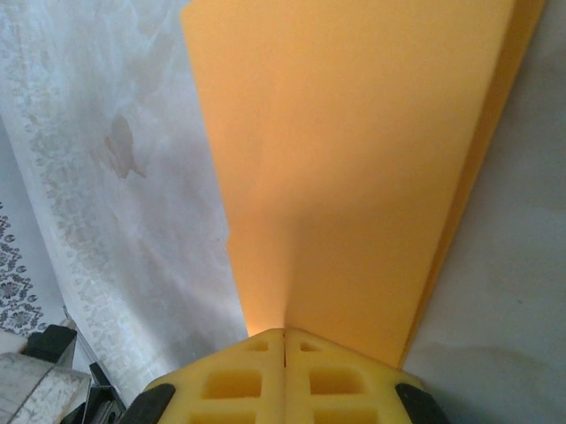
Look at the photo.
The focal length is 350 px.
The distance between the lens and point (291, 49) is 6.8 cm.
Between point (254, 82) and point (155, 56), the one that lies farther from the camera is point (155, 56).
The nearer to the camera, of point (269, 298) and point (397, 368), is point (397, 368).
Point (415, 344) has a depth from the camera of 6.3 cm.
